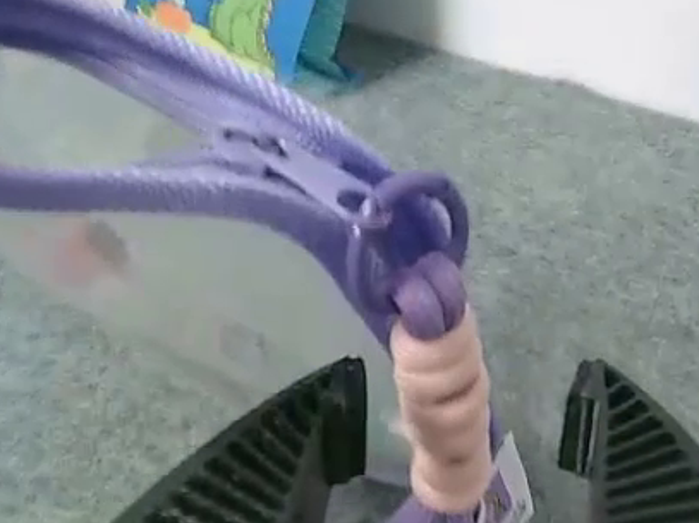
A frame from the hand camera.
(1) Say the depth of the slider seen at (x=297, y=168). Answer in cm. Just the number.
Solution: 12.7
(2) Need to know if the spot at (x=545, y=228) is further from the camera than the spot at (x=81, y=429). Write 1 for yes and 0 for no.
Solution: 1
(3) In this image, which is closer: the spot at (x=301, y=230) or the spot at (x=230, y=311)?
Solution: spot at (x=301, y=230)
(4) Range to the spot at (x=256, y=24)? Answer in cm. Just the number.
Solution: 51.8
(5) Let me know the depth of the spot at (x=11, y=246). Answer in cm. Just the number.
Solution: 44.3
